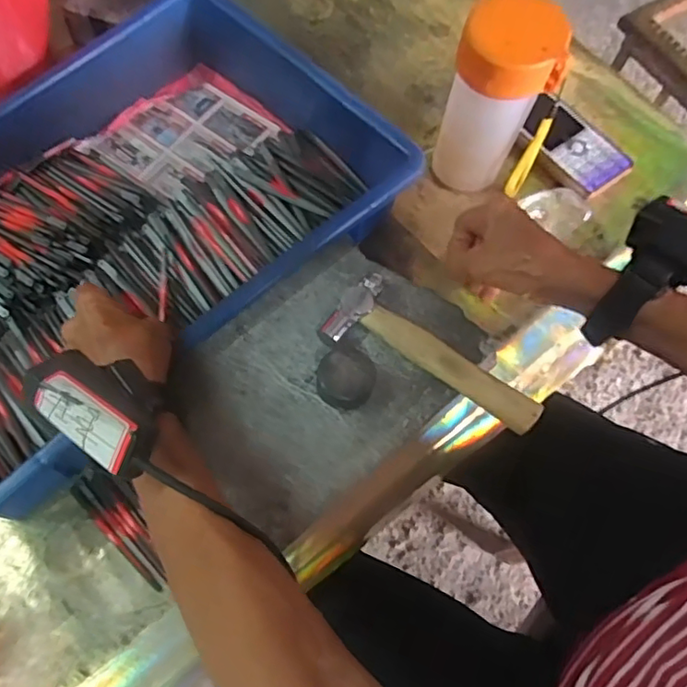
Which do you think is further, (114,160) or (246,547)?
(114,160)

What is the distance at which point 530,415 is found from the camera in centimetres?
38.9

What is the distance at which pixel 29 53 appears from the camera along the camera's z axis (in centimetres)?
49.4

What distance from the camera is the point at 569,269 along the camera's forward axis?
1.380 ft

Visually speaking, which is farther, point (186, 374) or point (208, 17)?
point (208, 17)

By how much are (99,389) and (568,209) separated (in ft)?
1.351

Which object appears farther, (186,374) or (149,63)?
(149,63)

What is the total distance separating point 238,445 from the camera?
1.218ft

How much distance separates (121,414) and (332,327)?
184 millimetres

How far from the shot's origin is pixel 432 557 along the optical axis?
92.0 centimetres

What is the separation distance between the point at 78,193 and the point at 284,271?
0.666 feet

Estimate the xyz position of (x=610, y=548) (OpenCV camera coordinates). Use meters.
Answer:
(0.207, 0.165, 0.469)

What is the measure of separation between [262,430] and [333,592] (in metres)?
0.172

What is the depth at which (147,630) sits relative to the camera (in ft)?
1.181

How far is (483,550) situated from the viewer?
930 mm

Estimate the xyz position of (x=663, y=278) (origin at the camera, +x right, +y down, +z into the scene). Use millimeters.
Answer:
(196, -35, 405)

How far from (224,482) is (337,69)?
0.438 meters

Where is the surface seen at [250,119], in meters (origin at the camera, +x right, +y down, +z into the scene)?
(-0.093, -0.206, 0.577)

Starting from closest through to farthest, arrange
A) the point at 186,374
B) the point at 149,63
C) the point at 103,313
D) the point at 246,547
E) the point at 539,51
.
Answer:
the point at 246,547
the point at 103,313
the point at 186,374
the point at 539,51
the point at 149,63

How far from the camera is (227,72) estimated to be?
0.580 meters

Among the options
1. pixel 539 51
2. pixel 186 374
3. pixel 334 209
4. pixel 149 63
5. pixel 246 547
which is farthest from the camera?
pixel 149 63

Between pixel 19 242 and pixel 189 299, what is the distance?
0.148 m

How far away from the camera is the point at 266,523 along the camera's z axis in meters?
0.354
